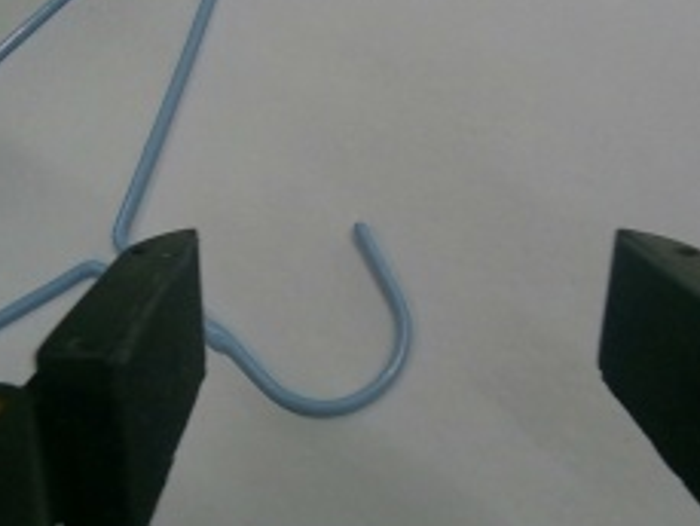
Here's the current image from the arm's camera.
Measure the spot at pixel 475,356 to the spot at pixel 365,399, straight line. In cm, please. 3.5 centimeters
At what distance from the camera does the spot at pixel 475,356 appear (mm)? 196 millimeters
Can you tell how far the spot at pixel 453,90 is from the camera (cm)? 23.7 centimeters
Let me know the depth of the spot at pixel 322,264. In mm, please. 211 millimeters
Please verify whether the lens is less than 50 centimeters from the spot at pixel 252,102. yes
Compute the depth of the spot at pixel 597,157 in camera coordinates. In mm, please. 222 millimeters
